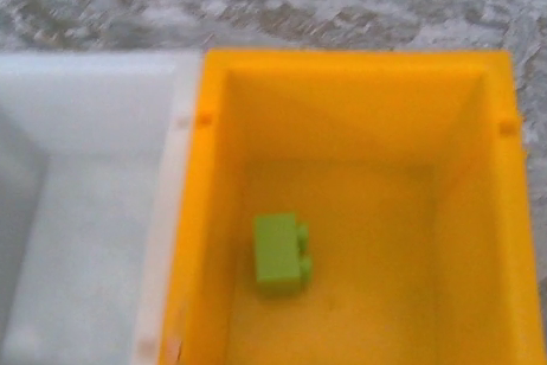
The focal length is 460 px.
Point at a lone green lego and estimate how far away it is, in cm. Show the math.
Location: (281, 250)
Edges: (282, 213), (282, 294)
Span in pixels = 294 - 213 = 81 px
Actual span ≈ 3.8 cm
Depth = focal length · actual span / span in pixels = 460 · 3.8 / 81 = 21.6 cm
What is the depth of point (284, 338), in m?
0.224
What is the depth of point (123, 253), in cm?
25.2
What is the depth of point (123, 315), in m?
0.241
